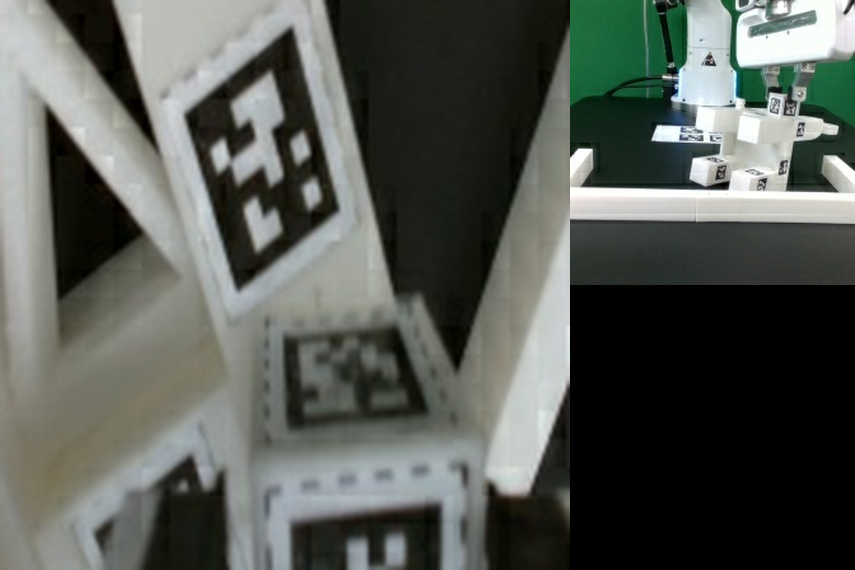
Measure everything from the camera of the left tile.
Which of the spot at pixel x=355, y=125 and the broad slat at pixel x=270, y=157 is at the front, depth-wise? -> Comparing how far the spot at pixel x=355, y=125 and the broad slat at pixel x=270, y=157 are from the camera, the nearer is the broad slat at pixel x=270, y=157.
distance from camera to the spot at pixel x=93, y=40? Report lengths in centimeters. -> The depth of the spot at pixel x=93, y=40 is 18.0 cm.
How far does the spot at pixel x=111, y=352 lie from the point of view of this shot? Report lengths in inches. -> Seen from the camera, the spot at pixel x=111, y=352 lies at a depth of 4.2 in.
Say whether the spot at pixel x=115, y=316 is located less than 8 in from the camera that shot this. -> yes
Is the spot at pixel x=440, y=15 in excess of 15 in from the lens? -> no
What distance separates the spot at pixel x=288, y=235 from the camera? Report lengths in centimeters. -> The spot at pixel x=288, y=235 is at a depth of 9.6 cm.
